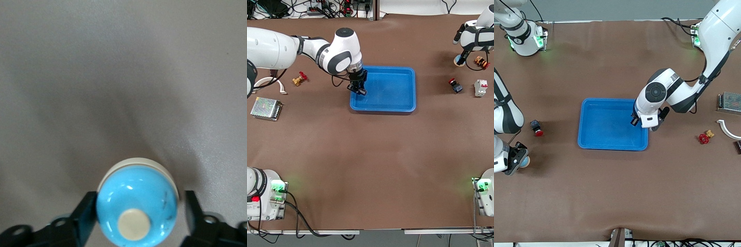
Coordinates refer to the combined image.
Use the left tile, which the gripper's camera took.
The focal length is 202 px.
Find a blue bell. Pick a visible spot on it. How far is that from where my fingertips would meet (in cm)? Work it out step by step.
Where the fingertips would meet: at (141, 198), depth: about 16.4 cm
Blue bell: at (136, 205), depth: about 12.7 cm
Forward = object depth - fingertip depth = 12.7 - 16.4 = -3.7 cm
Right of the fingertips: about 0.0 cm
Down from the fingertips: about -0.9 cm
Distance = sqrt(forward^2 + right^2 + down^2) = sqrt((-3.7)^2 + 0.0^2 + (-0.9)^2) = 3.8 cm
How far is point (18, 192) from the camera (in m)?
0.163
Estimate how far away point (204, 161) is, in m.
0.163
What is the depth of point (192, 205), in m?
0.131
